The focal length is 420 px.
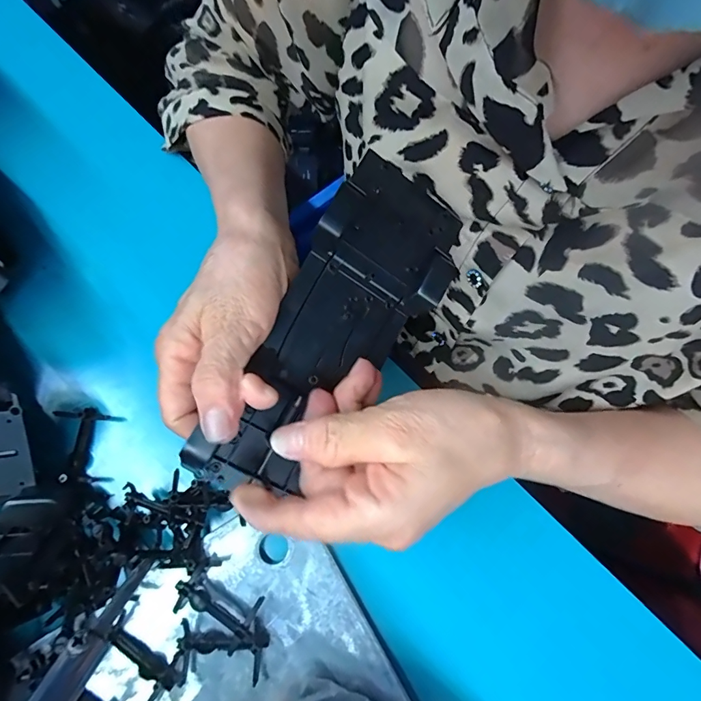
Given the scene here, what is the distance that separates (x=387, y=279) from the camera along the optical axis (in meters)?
0.23

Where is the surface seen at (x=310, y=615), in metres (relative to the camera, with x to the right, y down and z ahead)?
(-0.024, 0.158, 0.248)

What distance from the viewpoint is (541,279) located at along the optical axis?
233 millimetres

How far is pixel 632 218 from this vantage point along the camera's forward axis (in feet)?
0.62

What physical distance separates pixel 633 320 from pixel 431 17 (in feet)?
0.56

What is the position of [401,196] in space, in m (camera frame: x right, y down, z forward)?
(0.029, -0.089, 0.240)

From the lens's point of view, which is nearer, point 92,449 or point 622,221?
point 622,221

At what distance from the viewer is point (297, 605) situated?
0.25 meters

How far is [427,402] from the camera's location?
0.18m

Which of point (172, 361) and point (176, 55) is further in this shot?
point (176, 55)

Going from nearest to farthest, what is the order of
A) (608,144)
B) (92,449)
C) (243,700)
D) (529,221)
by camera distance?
(608,144), (529,221), (243,700), (92,449)

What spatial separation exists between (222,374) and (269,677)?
187 mm

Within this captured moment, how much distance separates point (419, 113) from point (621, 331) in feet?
0.51

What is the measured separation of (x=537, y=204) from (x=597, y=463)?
0.13 m

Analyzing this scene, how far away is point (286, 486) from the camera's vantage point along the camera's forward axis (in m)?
0.22

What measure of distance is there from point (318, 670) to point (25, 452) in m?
0.22

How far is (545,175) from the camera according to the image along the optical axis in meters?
0.18

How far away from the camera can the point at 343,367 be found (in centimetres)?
23.4

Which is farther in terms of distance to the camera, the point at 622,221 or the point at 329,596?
the point at 329,596

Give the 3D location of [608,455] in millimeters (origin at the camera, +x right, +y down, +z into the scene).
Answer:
(129, 52, 208)

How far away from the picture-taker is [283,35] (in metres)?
0.26

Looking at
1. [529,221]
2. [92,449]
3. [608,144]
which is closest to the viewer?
[608,144]

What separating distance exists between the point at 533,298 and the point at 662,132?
0.09m
